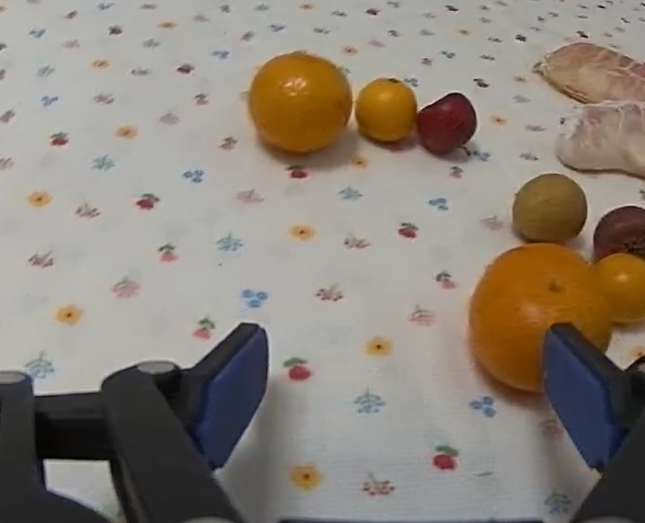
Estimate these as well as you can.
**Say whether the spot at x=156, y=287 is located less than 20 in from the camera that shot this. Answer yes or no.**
yes

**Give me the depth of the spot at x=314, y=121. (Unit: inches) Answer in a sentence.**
Looking through the camera, the spot at x=314, y=121 is about 9.5 in away.

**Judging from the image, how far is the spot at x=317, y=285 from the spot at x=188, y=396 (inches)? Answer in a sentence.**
The estimated distance from the spot at x=188, y=396 to the spot at x=317, y=285 is 4.1 in.

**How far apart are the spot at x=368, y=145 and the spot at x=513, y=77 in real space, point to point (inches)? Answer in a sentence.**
distance from the spot at x=368, y=145 to the spot at x=513, y=77 is roughly 4.4 in

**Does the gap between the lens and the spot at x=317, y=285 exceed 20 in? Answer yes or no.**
no

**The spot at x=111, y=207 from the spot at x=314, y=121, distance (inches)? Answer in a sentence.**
The spot at x=314, y=121 lies at a distance from the spot at x=111, y=207 of about 3.1 in.

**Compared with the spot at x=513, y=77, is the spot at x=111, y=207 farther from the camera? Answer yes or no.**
no

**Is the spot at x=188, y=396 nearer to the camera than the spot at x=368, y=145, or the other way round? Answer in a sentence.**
Comparing how far the spot at x=368, y=145 and the spot at x=188, y=396 are from the camera, the nearer is the spot at x=188, y=396.

